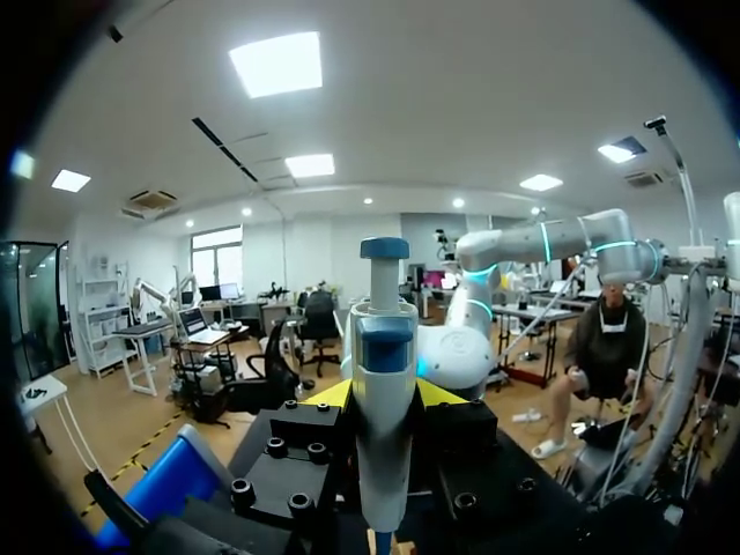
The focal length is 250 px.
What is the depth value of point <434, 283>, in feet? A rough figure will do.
18 feet
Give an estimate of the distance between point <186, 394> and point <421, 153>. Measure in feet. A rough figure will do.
13 feet
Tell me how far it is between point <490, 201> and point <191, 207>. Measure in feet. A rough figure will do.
19 feet
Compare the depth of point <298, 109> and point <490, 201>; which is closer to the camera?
Point <298, 109>
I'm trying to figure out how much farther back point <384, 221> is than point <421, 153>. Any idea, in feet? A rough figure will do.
9 feet
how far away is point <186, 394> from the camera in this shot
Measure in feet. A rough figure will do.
6 feet
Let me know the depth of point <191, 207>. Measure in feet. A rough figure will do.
10 feet
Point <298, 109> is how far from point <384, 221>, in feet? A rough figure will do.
13 feet
